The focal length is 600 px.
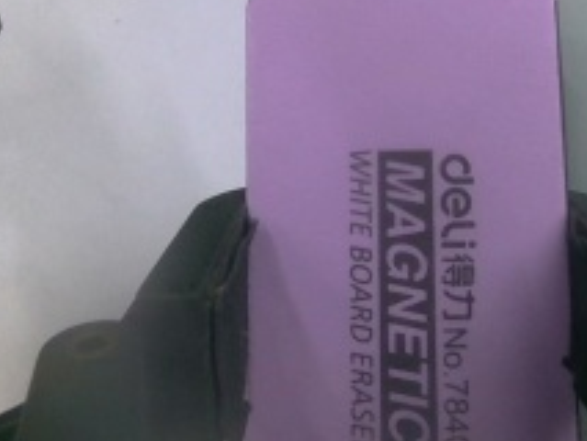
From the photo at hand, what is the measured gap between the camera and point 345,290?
3.43 inches

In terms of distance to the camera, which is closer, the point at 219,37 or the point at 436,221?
the point at 436,221

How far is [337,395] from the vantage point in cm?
8.7

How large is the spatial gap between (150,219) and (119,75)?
0.091 meters

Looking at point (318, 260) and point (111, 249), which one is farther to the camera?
point (111, 249)

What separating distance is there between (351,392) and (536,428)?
0.087 ft

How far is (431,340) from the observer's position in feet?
0.279

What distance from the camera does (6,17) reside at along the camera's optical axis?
1.084 feet

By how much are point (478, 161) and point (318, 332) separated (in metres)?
0.034

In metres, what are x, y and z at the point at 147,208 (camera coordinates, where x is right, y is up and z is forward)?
(-0.067, 0.006, 0.287)

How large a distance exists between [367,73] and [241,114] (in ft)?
0.818

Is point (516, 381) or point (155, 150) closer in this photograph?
point (516, 381)

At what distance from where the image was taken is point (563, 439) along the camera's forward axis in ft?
0.271

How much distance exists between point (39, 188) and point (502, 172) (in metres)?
0.244

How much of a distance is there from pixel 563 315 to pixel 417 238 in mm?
24

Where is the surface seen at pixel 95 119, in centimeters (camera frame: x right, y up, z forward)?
(-9.8, 5.0, 30.7)

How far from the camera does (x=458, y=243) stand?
8.5cm

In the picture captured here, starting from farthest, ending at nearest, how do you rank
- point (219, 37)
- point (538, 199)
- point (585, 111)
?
point (219, 37), point (585, 111), point (538, 199)

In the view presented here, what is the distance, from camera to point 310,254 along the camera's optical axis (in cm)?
8.8

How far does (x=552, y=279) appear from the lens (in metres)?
0.083

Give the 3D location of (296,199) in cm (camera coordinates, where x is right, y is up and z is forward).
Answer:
(0.1, 0.3, 8.8)

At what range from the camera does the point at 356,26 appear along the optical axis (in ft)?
0.282

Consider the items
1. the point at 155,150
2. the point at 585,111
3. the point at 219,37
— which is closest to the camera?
the point at 585,111
